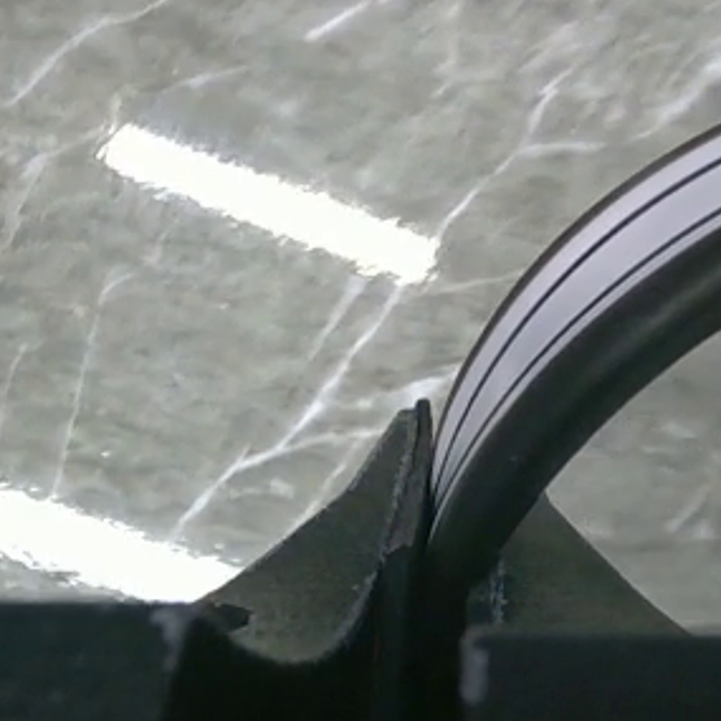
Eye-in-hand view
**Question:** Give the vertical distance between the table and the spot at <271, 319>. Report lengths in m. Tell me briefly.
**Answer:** The spot at <271, 319> is 0.000 metres above the table.

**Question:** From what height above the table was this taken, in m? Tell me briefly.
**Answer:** The lens's height over the table is 0.347 metres.

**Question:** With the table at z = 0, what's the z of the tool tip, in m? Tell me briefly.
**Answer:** The fingertips are 0.197 metres off the table.

